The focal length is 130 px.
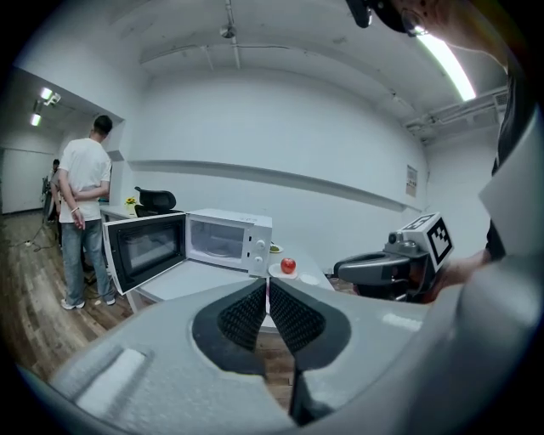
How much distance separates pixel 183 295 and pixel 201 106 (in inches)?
85.25

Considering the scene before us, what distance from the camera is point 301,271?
27.06 inches

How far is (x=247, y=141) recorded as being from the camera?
145.5 centimetres

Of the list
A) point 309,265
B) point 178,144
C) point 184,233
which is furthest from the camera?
point 178,144

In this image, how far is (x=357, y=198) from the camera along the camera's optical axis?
1.761m

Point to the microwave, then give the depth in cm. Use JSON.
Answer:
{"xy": [229, 240], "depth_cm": 86.8}

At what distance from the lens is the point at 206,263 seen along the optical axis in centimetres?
61.6

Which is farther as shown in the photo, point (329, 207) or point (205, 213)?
point (329, 207)

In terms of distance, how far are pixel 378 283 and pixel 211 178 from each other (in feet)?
6.062

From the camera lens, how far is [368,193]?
5.719 ft

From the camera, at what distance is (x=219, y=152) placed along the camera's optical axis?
4.762 ft

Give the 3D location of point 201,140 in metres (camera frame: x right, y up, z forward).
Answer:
(-0.893, 0.982, 1.415)

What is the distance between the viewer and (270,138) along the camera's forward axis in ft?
4.810

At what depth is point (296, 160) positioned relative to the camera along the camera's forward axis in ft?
4.980

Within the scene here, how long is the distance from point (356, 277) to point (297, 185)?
64.44 inches

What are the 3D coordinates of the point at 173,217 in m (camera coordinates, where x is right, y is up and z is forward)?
(-0.421, -0.005, 0.483)

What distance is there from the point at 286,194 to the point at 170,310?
5.573 ft

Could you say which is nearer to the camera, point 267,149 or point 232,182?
point 267,149
